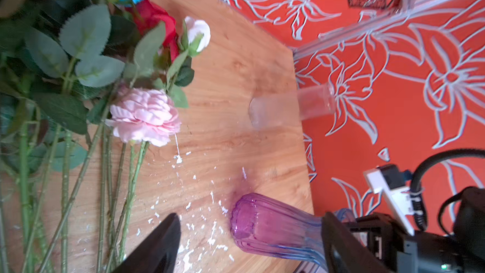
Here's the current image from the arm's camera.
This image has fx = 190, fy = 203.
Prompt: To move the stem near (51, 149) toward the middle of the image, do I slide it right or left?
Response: right

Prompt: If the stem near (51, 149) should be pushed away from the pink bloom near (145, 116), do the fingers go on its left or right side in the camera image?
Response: right

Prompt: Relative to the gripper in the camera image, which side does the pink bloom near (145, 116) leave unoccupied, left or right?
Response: right

